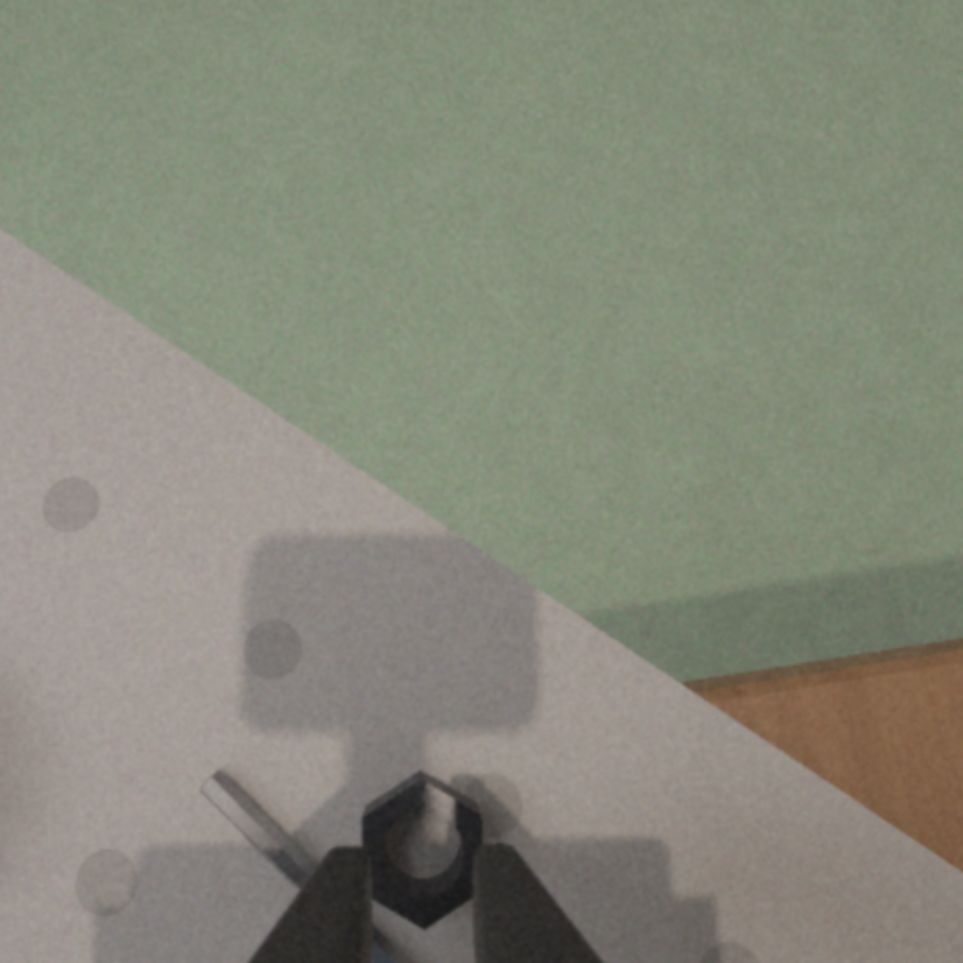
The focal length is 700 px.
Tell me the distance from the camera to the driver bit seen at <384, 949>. 11.3 cm
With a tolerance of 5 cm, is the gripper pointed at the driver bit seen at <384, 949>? yes
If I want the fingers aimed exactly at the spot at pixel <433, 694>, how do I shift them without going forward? right by 0.3 cm, up by 0.5 cm
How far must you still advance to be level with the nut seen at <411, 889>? 2.3 cm
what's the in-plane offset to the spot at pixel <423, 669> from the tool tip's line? right by 0.1 cm, up by 0.9 cm
